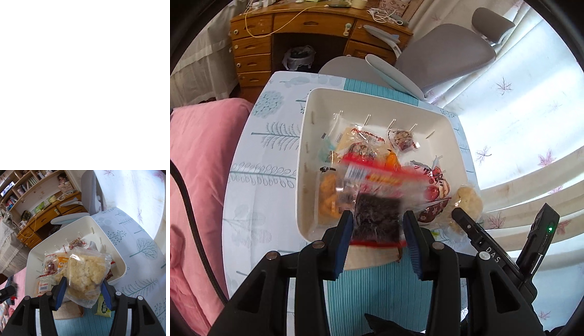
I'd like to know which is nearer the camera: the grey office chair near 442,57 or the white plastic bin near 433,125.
The white plastic bin
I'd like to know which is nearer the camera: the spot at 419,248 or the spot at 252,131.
The spot at 419,248
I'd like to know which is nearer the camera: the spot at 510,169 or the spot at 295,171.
The spot at 295,171
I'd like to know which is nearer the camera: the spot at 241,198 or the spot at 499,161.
The spot at 241,198
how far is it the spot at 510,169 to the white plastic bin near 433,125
Approximately 0.278 meters
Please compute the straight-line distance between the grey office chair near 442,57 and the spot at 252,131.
Approximately 0.707 meters
